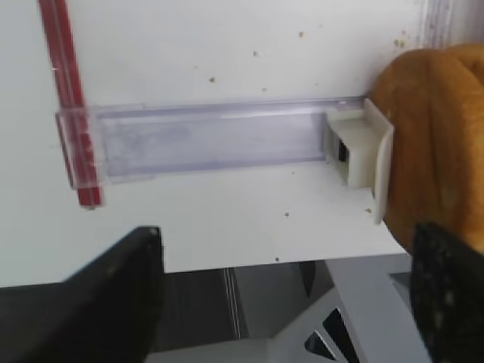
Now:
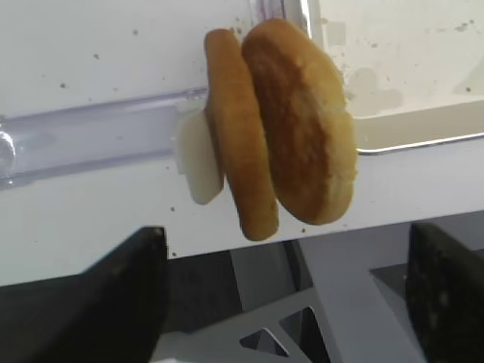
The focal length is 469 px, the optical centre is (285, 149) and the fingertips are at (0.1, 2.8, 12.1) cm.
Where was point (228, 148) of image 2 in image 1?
[474, 182]
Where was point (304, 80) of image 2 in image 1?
out of view
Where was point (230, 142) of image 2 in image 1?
[480, 177]
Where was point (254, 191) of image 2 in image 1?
[483, 225]
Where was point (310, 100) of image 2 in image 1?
out of view
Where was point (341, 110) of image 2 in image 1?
out of view
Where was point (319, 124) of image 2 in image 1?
out of view
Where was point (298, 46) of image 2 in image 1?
out of view
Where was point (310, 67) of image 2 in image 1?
out of view
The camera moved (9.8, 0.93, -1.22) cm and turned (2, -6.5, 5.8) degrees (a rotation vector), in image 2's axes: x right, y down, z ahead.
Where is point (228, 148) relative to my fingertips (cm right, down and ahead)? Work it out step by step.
Match in image 1: (474, 182)
Lens distortion: small
With the camera's turn undone = (474, 182) rotated by (-2, 6.5, -5.8) degrees = (543, 178)
Shift in x = 543 - 228 = 315 px
Pixels from centre = 543 - 285 = 258 px
Depth = (focal length * move right - pixels from centre * move ahead) / shift = (469 * 9.8 - 258 * (-1.22)) / 315 = (4596.2 - (-314.76)) / 315 = 4910.96 / 315 = 15.6 cm
Right of the camera = (x - centre x) * depth / focal length = (228 - 285) * 15.6 / 469 = -1.9 cm
Down from the camera = (y - centre y) * depth / focal length = (148 - 149) * 15.6 / 469 = 0.0 cm
From the fingertips = (right, down, depth) - fingertips = (-1.9, 0.0, 15.6) - (0.1, 2.8, 12.1) = (-2.0, -2.8, 3.5) cm
If I closed now, would that point be between the fingertips? no
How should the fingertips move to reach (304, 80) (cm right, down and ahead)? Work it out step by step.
Match in image 1: out of view, so can't triangulate
Estimated depth ≈ 16.6 cm
Right of the camera = (x - centre x) * depth / focal length = (304 - 285) * 16.6 / 469 = 0.7 cm
Down from the camera = (y - centre y) * depth / focal length = (80 - 149) * 16.6 / 469 = -2.4 cm
From the fingertips = (right, down, depth) - fingertips = (0.7, -2.4, 16.6) - (0.1, 2.8, 12.1) = (0.6, -5.2, 4.5) cm
If I closed now, would that point be between the fingertips? no
